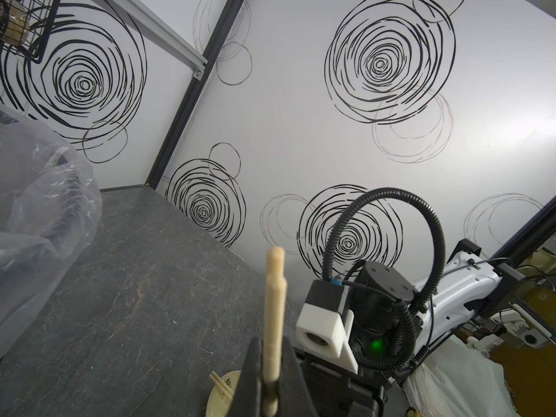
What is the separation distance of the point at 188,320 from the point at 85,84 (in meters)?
0.50

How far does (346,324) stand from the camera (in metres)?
0.20

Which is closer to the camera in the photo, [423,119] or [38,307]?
[38,307]

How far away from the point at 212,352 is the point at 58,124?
534 millimetres

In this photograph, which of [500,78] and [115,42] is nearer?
[115,42]

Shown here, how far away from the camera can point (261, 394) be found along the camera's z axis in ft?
0.23

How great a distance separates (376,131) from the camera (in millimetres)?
678

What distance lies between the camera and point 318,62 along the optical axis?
0.67 metres

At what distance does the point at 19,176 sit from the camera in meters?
0.17

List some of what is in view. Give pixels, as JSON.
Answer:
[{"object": "sticks", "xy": [274, 307]}]

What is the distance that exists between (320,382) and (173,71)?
2.428 ft

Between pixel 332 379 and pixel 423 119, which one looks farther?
pixel 423 119

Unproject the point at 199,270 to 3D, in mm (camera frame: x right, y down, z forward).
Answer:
(-205, 152, 595)

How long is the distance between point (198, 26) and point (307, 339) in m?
0.75

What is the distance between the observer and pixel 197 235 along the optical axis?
0.72 metres

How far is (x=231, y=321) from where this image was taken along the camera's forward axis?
0.52m

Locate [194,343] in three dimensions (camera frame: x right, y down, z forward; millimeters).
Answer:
(-158, 238, 429)

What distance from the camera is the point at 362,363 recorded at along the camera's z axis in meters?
0.23
